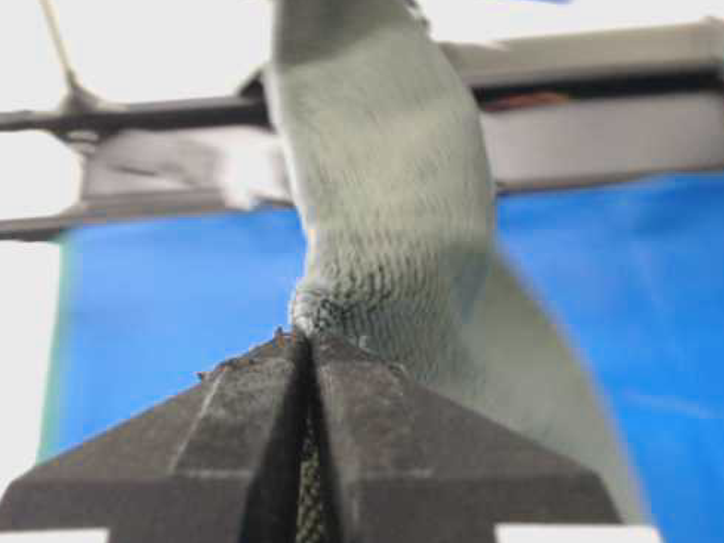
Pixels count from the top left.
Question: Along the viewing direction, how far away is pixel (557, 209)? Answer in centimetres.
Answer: 93.3 centimetres

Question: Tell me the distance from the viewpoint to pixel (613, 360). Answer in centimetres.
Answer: 81.0 centimetres

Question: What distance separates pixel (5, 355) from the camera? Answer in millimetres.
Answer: 816 millimetres

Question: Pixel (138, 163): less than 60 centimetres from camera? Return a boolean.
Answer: false

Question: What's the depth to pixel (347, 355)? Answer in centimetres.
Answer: 13.6 centimetres

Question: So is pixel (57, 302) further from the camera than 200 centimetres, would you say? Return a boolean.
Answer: false

